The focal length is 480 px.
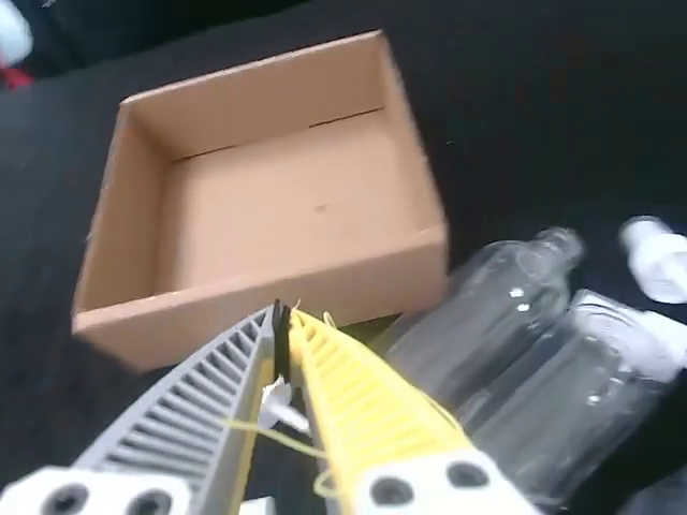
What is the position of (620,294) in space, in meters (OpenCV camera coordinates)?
(0.149, 0.020, 0.260)

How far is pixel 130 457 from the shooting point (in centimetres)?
8.0

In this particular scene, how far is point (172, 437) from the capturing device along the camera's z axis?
86mm

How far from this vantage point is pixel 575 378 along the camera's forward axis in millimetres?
232

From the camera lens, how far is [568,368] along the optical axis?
0.24m

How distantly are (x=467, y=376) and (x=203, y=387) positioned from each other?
17.9cm

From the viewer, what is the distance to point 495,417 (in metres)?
0.23

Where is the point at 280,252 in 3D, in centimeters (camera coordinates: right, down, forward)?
(-4.5, -0.3, 35.0)

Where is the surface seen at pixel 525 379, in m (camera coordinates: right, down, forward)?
(0.090, 0.060, 0.239)

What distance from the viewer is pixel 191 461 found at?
0.08 m

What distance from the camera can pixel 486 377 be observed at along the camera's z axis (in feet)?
0.81

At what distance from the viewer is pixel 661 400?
8.46 inches

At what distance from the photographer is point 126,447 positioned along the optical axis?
3.25 inches
